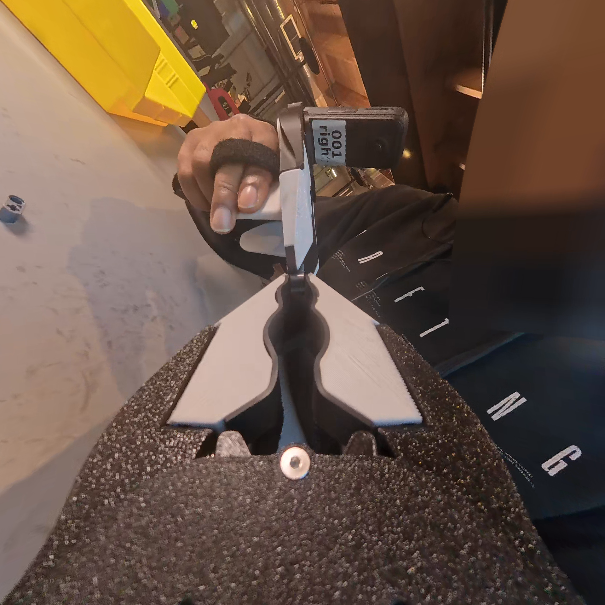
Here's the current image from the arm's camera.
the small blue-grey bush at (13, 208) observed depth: 0.138 m
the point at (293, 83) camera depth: 4.819 m
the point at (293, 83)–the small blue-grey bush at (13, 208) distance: 6.225 m
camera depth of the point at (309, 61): 3.151 m
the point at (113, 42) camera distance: 0.273 m
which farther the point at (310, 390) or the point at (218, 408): The point at (310, 390)
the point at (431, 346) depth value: 0.258 m
